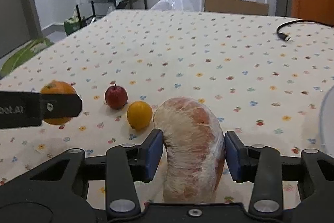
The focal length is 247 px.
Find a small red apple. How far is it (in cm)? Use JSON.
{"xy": [116, 97], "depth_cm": 24.3}
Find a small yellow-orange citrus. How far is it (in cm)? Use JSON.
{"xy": [139, 114], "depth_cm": 21.8}
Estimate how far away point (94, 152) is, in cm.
19.9
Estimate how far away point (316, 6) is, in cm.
47.0
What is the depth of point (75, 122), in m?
0.232
